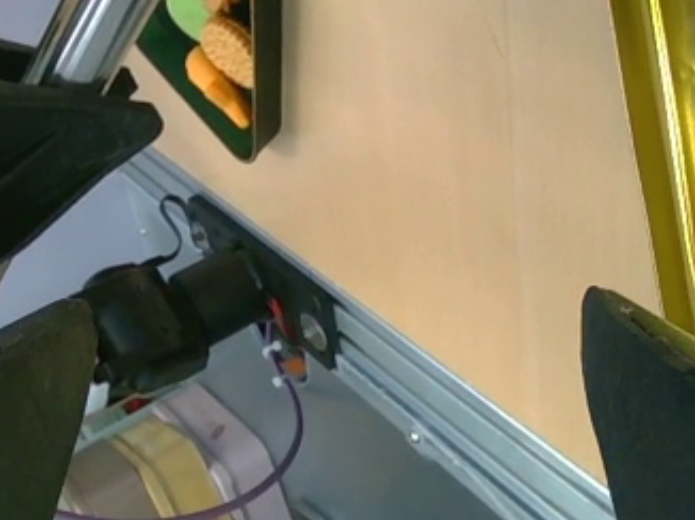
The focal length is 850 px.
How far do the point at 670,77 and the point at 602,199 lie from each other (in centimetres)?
6.5

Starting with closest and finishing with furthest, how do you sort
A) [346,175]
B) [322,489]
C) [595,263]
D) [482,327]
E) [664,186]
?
[664,186] → [595,263] → [482,327] → [346,175] → [322,489]

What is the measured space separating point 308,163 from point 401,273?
0.092 meters

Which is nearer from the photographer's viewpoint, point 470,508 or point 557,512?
point 557,512

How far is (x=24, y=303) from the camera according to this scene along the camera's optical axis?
885 millimetres

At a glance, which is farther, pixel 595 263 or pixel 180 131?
pixel 180 131

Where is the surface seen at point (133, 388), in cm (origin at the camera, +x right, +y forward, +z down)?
(-14.6, 58.6, 8.7)

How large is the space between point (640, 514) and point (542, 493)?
353 mm

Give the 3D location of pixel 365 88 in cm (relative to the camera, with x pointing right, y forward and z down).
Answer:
(0.9, 41.5, -8.5)

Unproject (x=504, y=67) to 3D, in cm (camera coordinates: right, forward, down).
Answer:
(6.1, 32.5, -7.6)

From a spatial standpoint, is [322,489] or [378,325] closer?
[378,325]

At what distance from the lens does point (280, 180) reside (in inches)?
21.71

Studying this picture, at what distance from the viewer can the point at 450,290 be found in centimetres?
43.9

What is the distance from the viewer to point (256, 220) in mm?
621

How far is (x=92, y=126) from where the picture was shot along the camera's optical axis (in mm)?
290

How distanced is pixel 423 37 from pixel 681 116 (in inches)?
5.10

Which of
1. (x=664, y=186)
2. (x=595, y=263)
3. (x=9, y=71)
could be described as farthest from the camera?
(x=595, y=263)

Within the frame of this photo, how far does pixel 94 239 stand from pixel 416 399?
1.625 ft

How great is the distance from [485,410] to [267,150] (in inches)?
8.51

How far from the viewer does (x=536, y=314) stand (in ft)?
1.263

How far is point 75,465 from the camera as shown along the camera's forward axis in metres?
0.872

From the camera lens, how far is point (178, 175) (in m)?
0.731

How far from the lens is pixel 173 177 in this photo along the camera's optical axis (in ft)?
2.429
